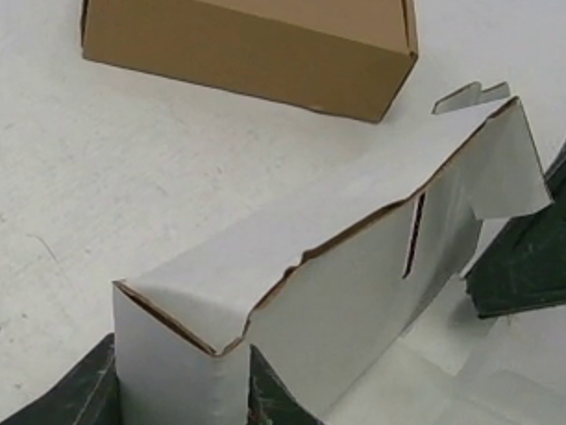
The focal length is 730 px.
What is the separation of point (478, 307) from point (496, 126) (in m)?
0.053

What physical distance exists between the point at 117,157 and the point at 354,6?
16.1 centimetres

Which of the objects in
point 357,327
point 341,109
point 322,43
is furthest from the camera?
point 341,109

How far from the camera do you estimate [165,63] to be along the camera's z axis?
412 mm

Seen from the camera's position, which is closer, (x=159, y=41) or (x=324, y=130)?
(x=159, y=41)

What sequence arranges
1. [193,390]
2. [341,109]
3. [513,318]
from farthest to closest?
[341,109] → [513,318] → [193,390]

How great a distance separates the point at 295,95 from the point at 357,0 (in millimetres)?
63

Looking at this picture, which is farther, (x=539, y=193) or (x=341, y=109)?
(x=341, y=109)

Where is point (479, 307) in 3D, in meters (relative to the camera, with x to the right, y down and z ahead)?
(0.058, 0.028, 0.219)

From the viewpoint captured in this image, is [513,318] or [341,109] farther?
[341,109]

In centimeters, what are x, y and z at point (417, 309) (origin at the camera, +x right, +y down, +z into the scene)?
(4.5, 3.3, 25.1)

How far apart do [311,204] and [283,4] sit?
28.2 cm

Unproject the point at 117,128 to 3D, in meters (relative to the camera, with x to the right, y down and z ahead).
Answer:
(-0.087, -0.044, 0.381)

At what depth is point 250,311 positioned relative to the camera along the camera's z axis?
0.106 m

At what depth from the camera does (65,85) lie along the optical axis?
1.281 ft

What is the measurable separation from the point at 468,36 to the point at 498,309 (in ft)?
1.209

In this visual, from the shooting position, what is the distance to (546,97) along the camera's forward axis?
20.61 inches

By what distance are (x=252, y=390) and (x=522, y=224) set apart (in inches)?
5.14

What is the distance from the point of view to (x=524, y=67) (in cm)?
53.9

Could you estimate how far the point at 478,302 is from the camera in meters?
0.219

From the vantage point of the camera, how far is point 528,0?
608mm

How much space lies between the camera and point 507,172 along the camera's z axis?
0.695 feet

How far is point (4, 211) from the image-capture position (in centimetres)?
32.5
